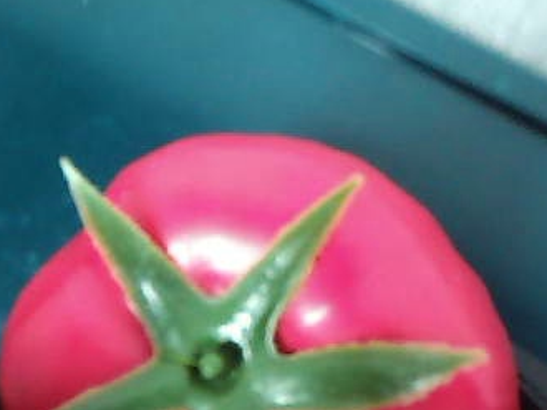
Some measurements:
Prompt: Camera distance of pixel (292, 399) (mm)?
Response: 82 mm

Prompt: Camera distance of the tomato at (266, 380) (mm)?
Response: 82 mm

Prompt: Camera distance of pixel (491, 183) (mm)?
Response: 161 mm

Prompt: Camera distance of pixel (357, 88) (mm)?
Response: 167 mm

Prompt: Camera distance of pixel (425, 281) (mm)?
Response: 91 mm

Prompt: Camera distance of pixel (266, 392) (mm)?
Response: 82 mm

